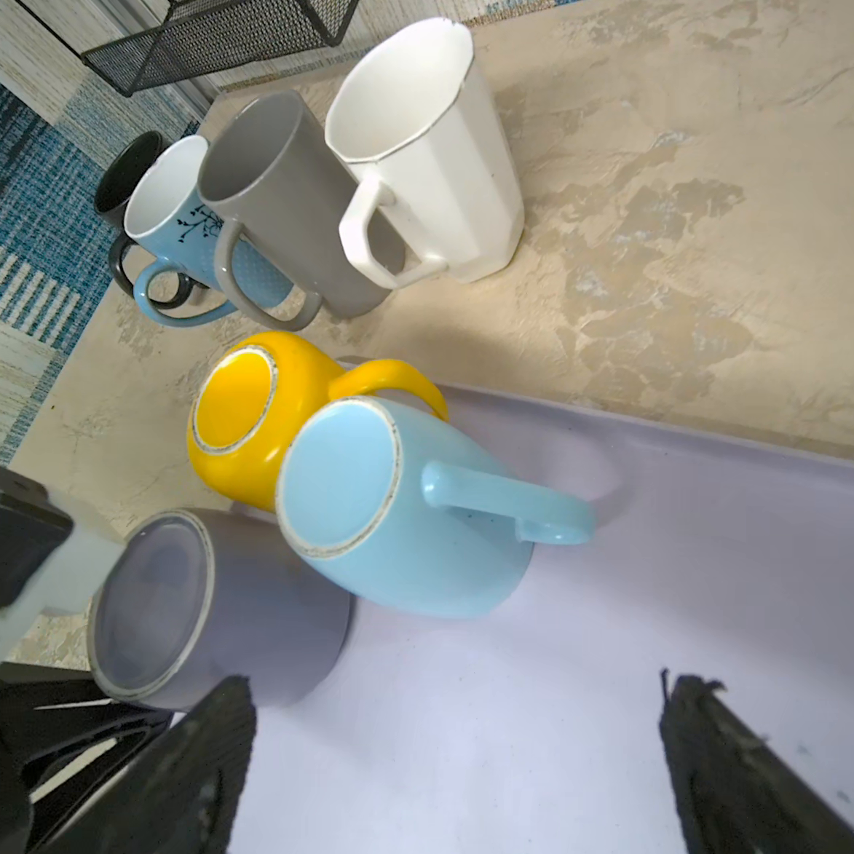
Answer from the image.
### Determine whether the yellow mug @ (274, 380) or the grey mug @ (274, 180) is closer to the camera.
I'd say the yellow mug.

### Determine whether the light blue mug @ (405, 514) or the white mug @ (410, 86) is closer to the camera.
I'd say the light blue mug.

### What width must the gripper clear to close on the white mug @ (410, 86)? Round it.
8 cm or so.

